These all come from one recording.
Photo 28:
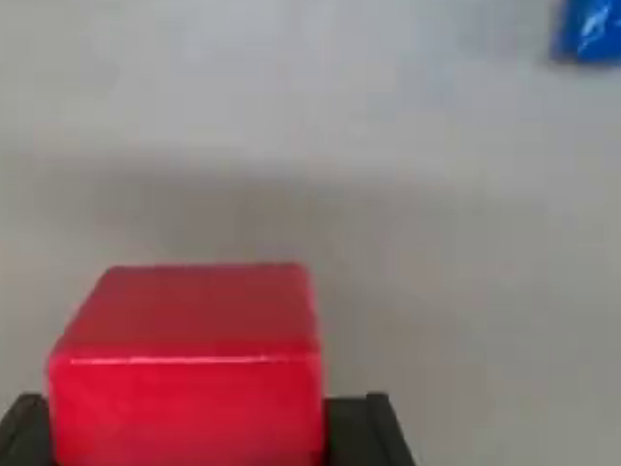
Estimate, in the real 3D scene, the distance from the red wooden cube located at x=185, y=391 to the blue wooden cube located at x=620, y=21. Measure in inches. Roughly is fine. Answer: It's about 10 inches.
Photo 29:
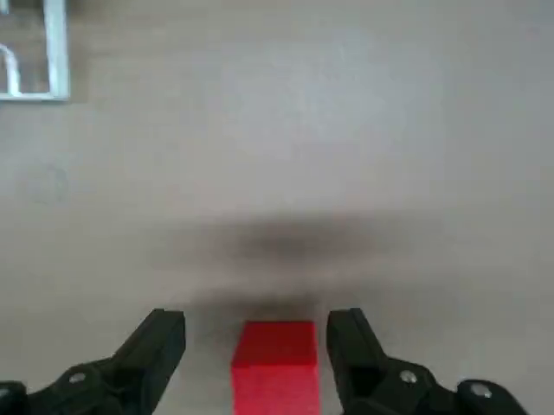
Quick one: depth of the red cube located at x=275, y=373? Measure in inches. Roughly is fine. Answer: About 7 inches.
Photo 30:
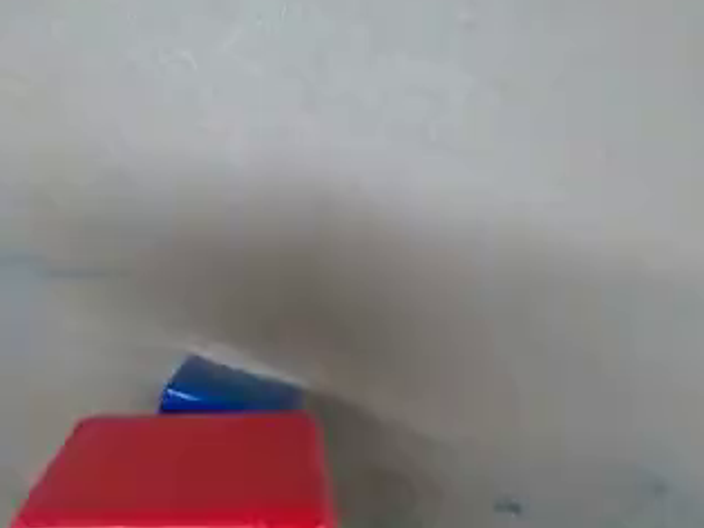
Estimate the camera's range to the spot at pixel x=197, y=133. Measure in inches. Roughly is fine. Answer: Around 9 inches.
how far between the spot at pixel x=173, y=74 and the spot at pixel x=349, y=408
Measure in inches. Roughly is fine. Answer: Close to 4 inches.
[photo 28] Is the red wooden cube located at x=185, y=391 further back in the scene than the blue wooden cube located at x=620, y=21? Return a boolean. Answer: False
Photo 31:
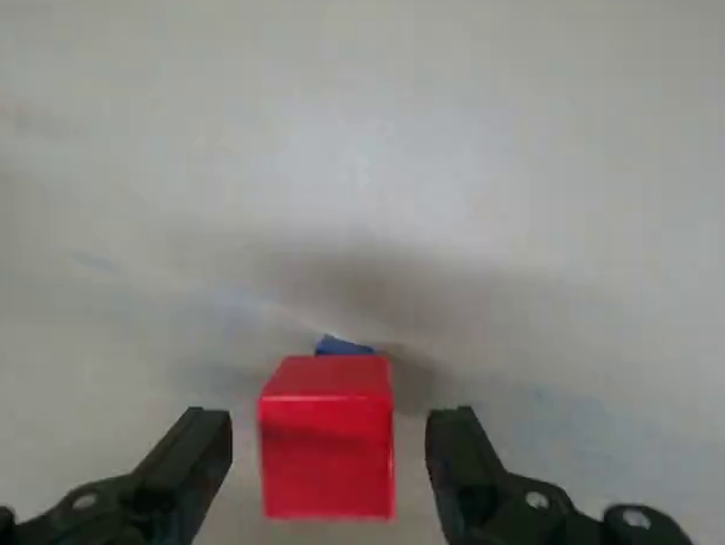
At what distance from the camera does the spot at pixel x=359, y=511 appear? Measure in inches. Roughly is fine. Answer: It's roughly 6 inches from the lens.
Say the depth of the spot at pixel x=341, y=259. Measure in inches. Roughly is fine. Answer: 10 inches.
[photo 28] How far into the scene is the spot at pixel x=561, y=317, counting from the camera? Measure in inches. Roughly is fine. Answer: 14 inches from the camera.
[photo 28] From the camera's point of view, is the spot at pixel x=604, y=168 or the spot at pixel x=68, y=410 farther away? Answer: My answer is the spot at pixel x=604, y=168.
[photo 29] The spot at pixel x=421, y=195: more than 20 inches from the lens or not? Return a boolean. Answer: False
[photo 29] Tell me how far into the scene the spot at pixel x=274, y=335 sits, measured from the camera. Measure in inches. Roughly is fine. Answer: 8 inches or so.
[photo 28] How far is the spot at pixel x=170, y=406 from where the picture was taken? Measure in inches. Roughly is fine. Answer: It's roughly 5 inches from the lens.
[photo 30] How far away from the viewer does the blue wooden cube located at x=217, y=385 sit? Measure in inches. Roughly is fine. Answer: The blue wooden cube located at x=217, y=385 sits about 8 inches away.
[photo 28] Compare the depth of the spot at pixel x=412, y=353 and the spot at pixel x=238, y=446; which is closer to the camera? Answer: the spot at pixel x=238, y=446
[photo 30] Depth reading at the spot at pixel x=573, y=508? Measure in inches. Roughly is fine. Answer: The depth is 9 inches.
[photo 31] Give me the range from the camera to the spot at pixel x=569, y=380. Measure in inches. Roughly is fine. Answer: It's about 10 inches away.
